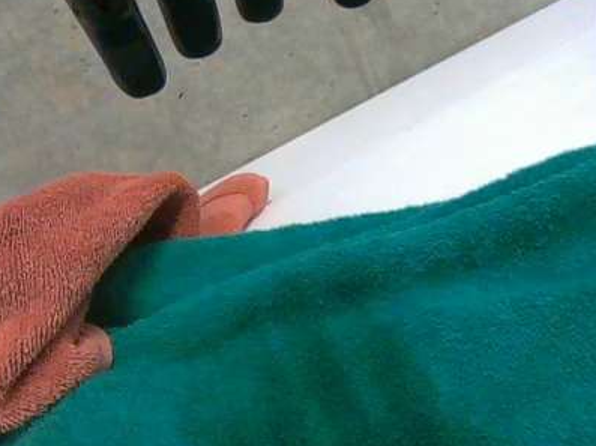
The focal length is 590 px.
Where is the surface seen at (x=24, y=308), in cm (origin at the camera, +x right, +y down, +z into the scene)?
(-12.0, 3.8, 27.7)

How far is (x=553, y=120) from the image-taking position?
410 mm

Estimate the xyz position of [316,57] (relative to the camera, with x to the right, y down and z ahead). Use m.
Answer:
(0.022, -0.190, 0.680)

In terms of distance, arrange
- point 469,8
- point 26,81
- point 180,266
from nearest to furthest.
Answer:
point 180,266
point 26,81
point 469,8

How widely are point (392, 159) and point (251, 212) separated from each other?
125mm

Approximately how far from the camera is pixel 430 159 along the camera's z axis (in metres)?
0.450

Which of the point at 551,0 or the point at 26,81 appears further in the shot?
the point at 551,0

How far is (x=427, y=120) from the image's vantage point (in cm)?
53.5

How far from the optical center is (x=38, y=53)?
1.977ft

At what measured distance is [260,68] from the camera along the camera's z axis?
666 millimetres

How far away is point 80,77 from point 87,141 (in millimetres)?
65

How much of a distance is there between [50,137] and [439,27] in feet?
1.503

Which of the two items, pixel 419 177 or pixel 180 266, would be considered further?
pixel 419 177

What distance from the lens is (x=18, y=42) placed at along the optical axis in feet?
1.955

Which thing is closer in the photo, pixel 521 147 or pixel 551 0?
pixel 521 147

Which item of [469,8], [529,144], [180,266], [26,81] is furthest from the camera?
[469,8]

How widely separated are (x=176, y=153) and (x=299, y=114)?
0.478 ft

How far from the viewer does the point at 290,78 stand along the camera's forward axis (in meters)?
0.679

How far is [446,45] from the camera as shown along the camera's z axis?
722mm

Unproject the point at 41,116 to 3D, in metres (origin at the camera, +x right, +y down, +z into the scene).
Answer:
(-0.253, -0.106, 0.619)

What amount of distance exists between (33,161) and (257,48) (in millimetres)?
258

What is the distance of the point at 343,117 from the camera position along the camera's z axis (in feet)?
2.257

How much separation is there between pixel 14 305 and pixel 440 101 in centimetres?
42.4
